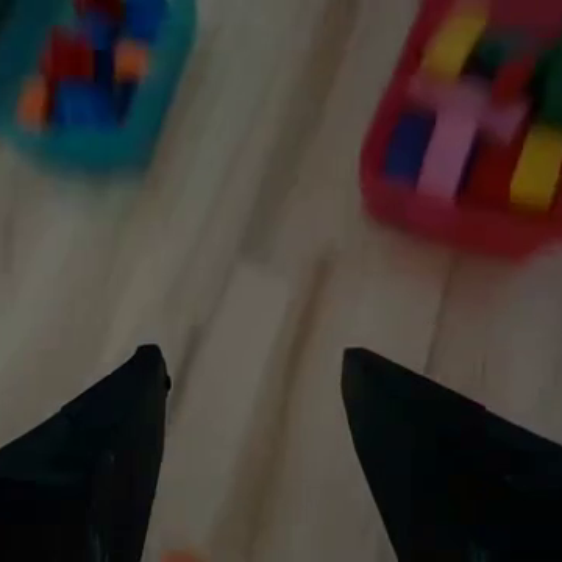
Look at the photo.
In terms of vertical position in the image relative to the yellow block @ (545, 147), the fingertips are further down.
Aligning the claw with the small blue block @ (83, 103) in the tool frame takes 10.9 centimeters left and 5.5 centimeters up.
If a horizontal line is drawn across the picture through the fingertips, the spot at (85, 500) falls below it.
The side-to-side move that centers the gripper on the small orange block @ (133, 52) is 7.4 centimeters left.
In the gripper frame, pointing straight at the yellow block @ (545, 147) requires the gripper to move up.
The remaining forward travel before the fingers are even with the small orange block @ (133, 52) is 32.9 centimeters.
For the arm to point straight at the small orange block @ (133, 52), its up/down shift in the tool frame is 9.2 centimeters up.
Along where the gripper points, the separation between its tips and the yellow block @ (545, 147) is 23.7 centimeters.
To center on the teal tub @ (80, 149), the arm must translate left.
